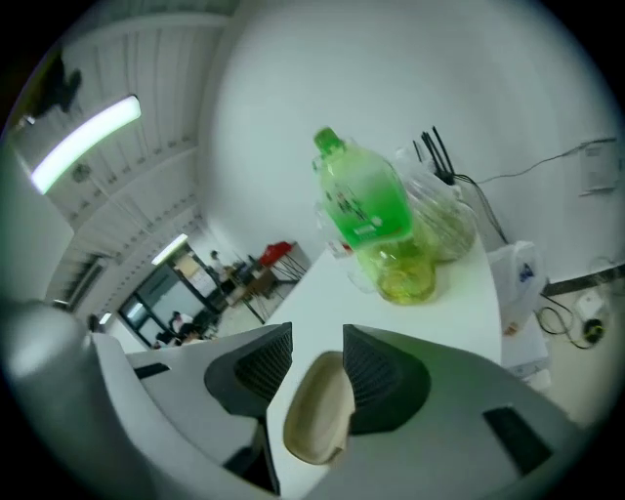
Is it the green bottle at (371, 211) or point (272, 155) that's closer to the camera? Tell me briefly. Going with the green bottle at (371, 211).
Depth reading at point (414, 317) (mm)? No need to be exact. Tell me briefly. I'd estimate 216 mm.
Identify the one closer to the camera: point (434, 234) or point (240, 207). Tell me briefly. Point (434, 234) is the nearer one.
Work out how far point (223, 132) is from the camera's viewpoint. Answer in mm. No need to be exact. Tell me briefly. Estimated at 1164 mm.
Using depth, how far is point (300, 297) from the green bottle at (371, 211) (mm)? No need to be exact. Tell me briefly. I get 441 mm.
